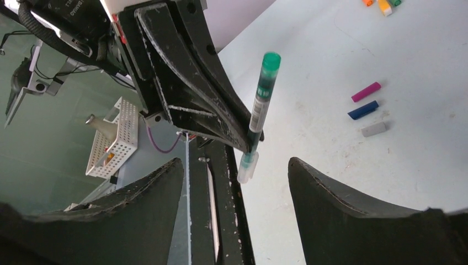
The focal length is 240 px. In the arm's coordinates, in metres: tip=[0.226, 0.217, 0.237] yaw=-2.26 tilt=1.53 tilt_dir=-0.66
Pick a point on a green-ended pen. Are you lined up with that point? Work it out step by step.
Green-ended pen: pixel (272, 58)
Spot straight below the gripper: (356, 232)
Offset right in the picture: about 0.050 m (measured parallel to the ground, though from here the point appears left of the landing spot)
Offset up in the picture: about 0.030 m
Picture right, in the arm's axes = (cos(yaw), sin(yaw)) = (cos(-2.26), sin(-2.26)) = (-0.636, -0.772)
Picture up, in the arm's axes = (-sin(yaw), cos(yaw)) = (0.772, -0.636)
Move = offset right * picture right + offset up * picture up = 0.050 * (-0.636, -0.772) + 0.030 * (0.772, -0.636) = (-0.009, -0.058) m
Goal = tip + move = (0.226, 0.217) + (-0.009, -0.058) = (0.217, 0.159) m
Length of the move = sqrt((-0.009)^2 + (-0.058)^2) = 0.059 m
Lined up (within 0.02 m)? 0.059 >= 0.02, so no
